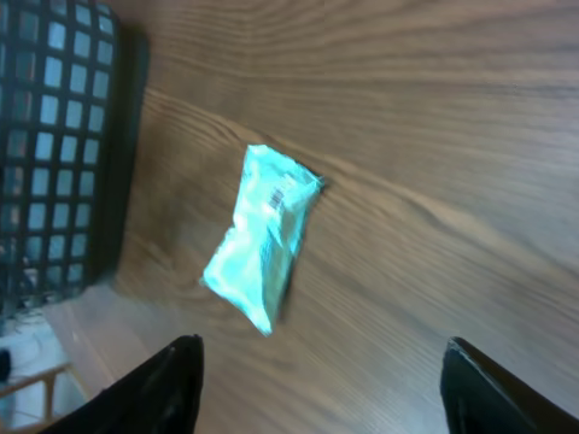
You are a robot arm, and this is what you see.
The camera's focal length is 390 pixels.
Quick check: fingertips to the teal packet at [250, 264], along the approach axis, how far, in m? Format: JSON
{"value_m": 0.184}
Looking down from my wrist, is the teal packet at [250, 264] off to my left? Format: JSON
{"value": true}
